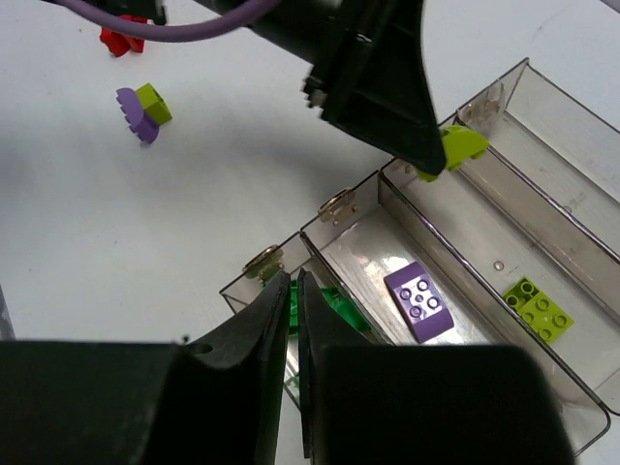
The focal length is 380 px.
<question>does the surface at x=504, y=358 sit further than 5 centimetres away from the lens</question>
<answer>no</answer>
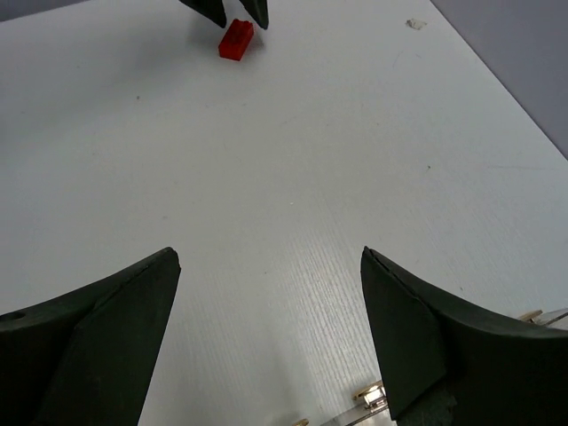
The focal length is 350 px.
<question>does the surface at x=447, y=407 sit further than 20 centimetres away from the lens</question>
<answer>no</answer>
